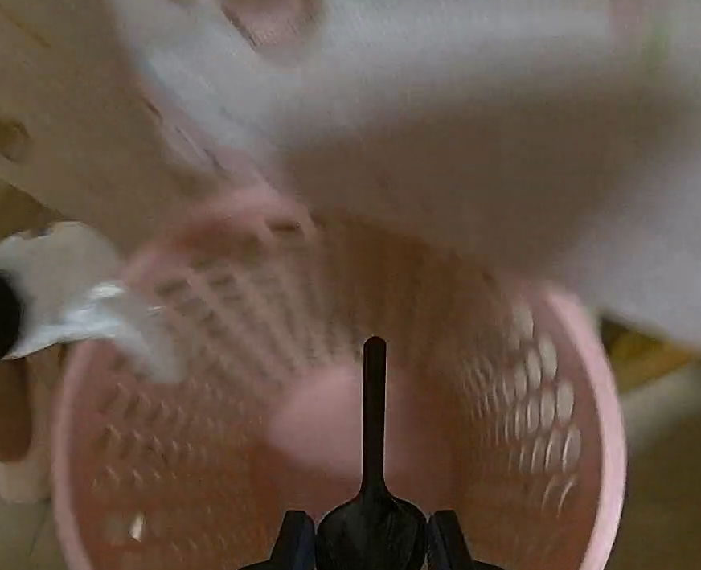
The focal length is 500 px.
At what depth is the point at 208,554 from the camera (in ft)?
0.82

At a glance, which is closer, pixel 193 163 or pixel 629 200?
pixel 629 200

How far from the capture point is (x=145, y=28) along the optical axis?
10.7 centimetres

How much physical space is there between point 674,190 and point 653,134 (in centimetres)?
1.3

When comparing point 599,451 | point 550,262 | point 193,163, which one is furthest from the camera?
point 193,163

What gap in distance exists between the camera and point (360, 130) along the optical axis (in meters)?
0.11

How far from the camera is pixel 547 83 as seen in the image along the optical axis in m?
0.07

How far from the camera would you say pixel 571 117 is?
0.240ft

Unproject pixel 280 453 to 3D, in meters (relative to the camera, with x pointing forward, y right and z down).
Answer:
(0.371, -0.056, 0.132)

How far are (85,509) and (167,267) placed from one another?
11.6 cm

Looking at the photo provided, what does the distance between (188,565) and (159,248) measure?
0.17m

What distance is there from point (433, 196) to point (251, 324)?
7.59 inches

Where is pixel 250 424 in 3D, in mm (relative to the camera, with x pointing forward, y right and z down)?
(358, -77, 104)

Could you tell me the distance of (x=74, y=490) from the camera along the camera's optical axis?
0.18m

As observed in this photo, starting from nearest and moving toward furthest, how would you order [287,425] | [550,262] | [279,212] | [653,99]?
[653,99] < [550,262] < [279,212] < [287,425]

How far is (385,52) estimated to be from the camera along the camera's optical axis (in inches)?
3.30

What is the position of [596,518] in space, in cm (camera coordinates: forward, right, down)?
(15.0, 9.2, 8.2)

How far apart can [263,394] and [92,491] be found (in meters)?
0.18

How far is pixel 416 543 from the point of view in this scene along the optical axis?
10.8 centimetres

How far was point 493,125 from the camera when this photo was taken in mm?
87

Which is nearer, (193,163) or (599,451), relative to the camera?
(599,451)

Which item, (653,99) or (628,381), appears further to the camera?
(628,381)

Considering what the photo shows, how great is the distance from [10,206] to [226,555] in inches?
19.12
